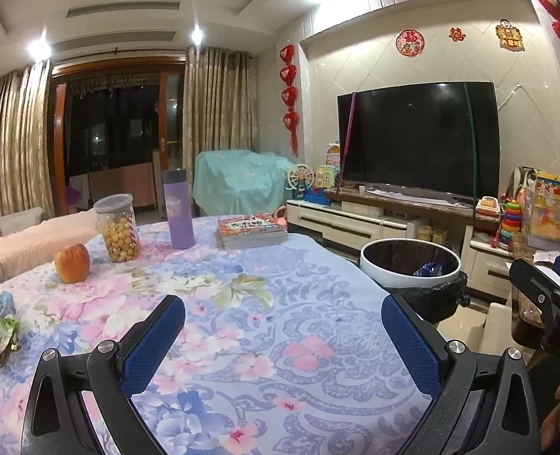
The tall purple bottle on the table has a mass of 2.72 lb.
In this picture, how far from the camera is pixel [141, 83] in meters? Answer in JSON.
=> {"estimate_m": 2.48}
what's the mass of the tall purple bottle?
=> The tall purple bottle has a mass of 2.72 lb.
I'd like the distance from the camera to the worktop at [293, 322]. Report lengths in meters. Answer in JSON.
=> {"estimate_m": 0.29}
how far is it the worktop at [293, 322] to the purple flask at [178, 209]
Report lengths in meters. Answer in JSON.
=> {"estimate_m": 0.39}
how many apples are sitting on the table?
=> There is one apple on the table.
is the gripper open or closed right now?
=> The gripper is open.
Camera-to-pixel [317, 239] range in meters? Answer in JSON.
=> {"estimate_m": 1.94}
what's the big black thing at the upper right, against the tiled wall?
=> a flat-screen TV
